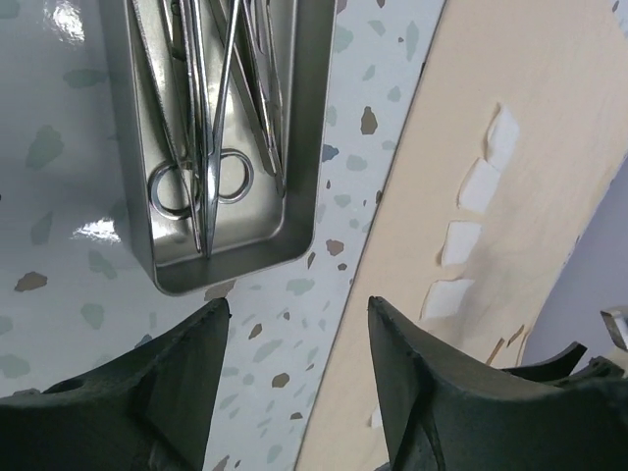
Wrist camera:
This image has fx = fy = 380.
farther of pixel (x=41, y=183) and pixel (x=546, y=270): Pixel (x=546, y=270).
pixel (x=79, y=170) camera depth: 15.1 cm.
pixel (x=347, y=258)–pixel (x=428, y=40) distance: 15.9 cm.
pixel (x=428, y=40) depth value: 25.1 cm.
